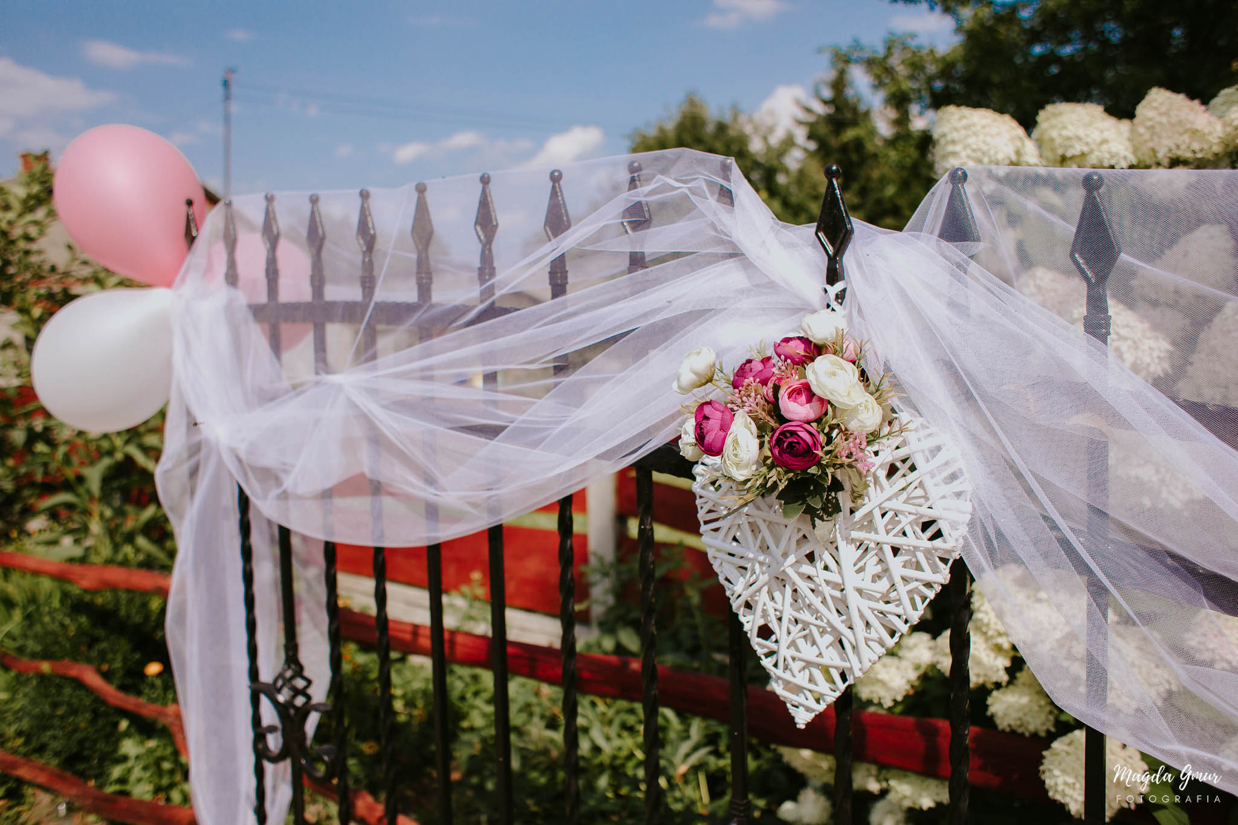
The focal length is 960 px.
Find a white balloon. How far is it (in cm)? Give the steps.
Location: (107, 359)
Edge pixels: (52, 414), (171, 291)
Size in the image = √((171 - 52)² + (414 - 291)²) = 171 px
Actual size ≈ 27.7 cm
Distance = focal length · actual size / size in the image = 960 · 27.7 / 171 = 155.5 cm
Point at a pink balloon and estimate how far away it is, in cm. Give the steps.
Location: (127, 200)
Edge pixels: (86, 131), (175, 278)
Size in the image = √((175 - 86)² + (278 - 131)²) = 172 px
Actual size ≈ 29.2 cm
Distance = focal length · actual size / size in the image = 960 · 29.2 / 172 = 163.0 cm
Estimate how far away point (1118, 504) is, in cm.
97.4
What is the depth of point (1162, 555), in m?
0.976
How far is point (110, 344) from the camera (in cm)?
150.3
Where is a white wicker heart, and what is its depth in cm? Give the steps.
Location: (843, 570)
Edge pixels: (749, 640), (962, 469)
Size in the image = √((962 - 749)² + (640 - 469)²) = 273 px
Actual size ≈ 28.5 cm
Distance = focal length · actual size / size in the image = 960 · 28.5 / 273 = 100.2 cm
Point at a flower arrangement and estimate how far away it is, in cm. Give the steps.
Location: (789, 418)
Edge pixels: (682, 426), (893, 413)
Size in the image = √((893 - 682)² + (426 - 413)²) = 211 px
Actual size ≈ 21.2 cm
Distance = focal length · actual size / size in the image = 960 · 21.2 / 211 = 96.5 cm
